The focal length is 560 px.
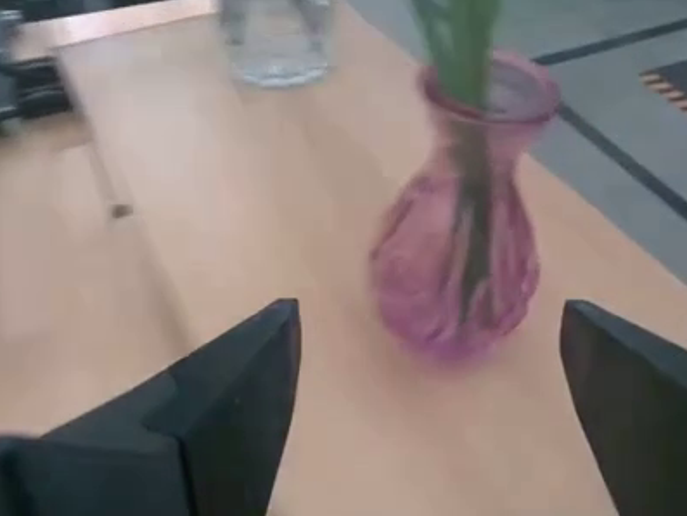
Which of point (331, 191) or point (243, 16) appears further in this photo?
point (243, 16)

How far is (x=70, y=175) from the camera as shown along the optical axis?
497mm

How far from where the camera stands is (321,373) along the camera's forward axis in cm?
21.5

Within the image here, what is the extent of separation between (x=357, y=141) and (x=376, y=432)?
0.163 metres

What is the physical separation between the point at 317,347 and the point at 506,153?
0.350 ft

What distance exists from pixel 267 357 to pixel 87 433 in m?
0.030

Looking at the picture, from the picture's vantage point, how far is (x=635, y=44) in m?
2.344

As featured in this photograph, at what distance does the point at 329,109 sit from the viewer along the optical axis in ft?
1.061

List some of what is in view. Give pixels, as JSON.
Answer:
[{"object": "pink glass vase", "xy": [455, 257]}]

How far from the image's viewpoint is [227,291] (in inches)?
9.42

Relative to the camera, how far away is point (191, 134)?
1.008ft

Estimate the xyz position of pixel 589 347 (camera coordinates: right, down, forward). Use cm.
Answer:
(4.1, 1.5, 9.2)

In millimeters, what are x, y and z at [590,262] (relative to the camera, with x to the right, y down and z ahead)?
(114, 2, 251)

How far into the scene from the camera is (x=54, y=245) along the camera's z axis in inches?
17.62

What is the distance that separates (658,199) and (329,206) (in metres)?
1.772

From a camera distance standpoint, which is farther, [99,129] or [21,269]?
[21,269]

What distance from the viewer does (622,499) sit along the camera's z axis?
3.33 inches

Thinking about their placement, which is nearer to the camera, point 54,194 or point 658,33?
point 54,194
